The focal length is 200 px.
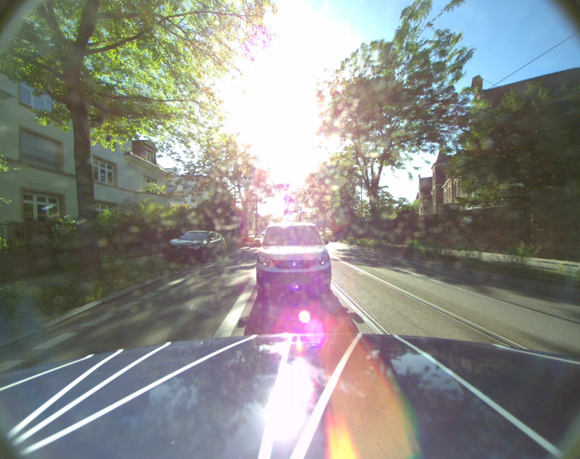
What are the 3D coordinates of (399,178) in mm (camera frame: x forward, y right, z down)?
(18545, 9867, -4841)

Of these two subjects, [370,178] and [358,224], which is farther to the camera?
[358,224]

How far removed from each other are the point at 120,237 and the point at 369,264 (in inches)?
491

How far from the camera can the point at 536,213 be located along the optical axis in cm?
820

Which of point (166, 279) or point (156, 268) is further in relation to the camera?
point (156, 268)

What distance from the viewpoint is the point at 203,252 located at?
10205 mm

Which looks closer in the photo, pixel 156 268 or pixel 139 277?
pixel 139 277

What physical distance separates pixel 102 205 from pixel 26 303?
14334mm

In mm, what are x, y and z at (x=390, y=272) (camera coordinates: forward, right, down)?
(7820, 3821, 1571)

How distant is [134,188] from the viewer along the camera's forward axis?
18.3 m

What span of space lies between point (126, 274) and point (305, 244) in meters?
5.64

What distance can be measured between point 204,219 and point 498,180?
27.9 meters

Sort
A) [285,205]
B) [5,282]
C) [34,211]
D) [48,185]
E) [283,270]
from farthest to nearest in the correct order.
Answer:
1. [285,205]
2. [34,211]
3. [48,185]
4. [5,282]
5. [283,270]

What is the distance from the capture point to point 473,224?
11039mm

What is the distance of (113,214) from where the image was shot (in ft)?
34.4

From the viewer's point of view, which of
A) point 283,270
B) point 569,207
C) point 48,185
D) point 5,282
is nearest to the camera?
point 283,270

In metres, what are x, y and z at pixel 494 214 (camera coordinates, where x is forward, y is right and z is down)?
(9.90, 9.89, -0.83)

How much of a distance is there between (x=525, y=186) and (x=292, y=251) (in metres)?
17.5

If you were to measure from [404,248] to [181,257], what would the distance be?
1167 cm

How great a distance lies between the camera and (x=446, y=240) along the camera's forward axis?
1277 cm

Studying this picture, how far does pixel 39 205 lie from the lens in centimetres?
1133

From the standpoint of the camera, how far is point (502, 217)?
9531mm

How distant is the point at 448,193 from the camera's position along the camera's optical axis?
46.1m
